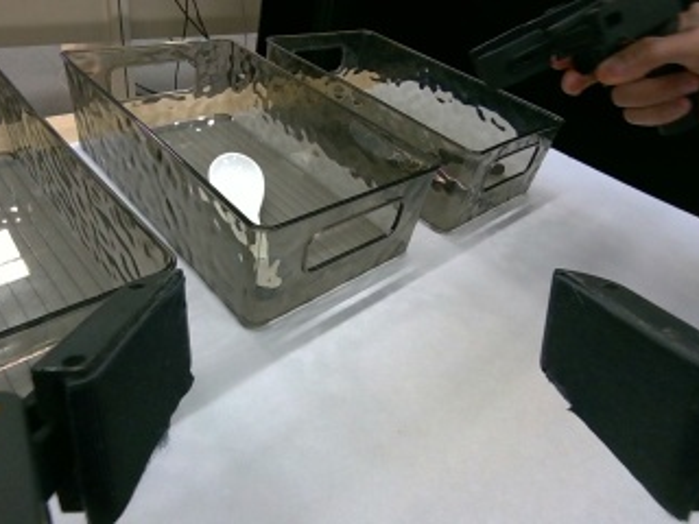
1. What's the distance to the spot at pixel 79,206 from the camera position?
10.9 inches
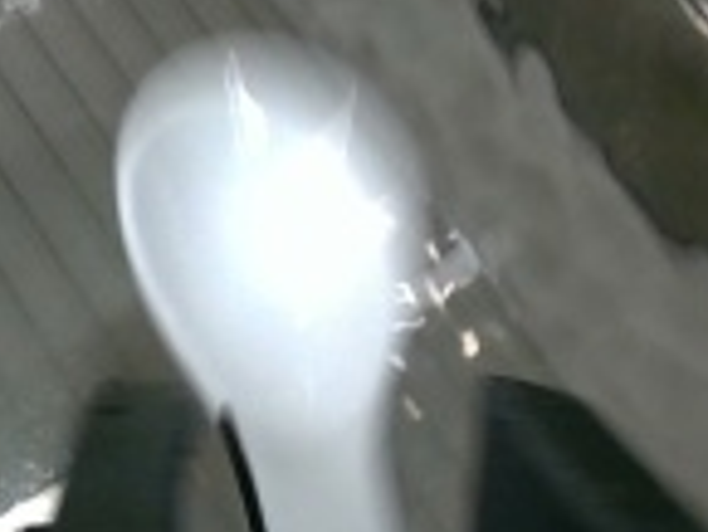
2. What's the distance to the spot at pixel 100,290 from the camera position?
7.4 inches
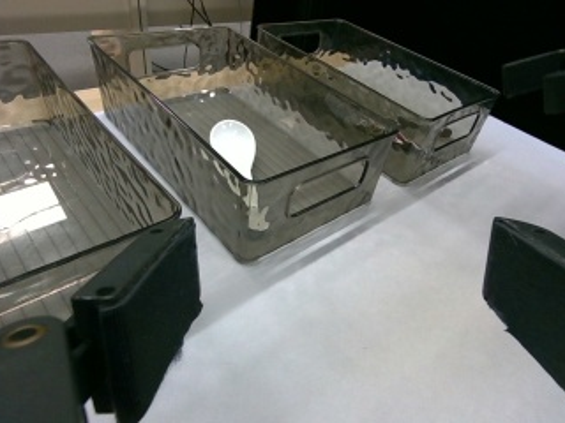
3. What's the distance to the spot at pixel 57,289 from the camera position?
7.1 inches
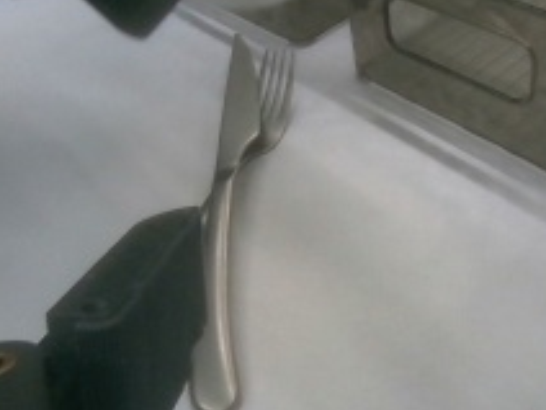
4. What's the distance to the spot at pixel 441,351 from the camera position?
7.7 inches
